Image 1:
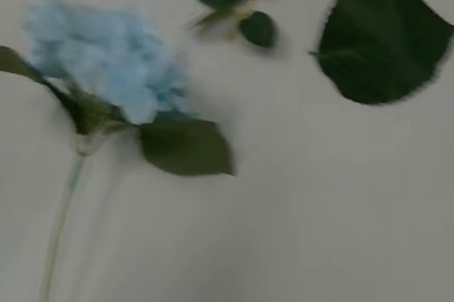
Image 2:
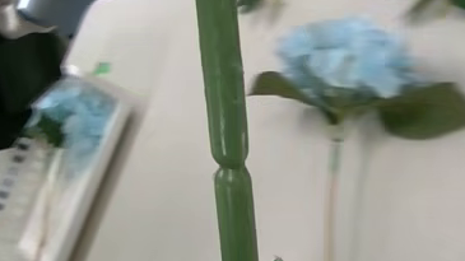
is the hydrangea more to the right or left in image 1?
Left.
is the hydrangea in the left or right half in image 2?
Right.
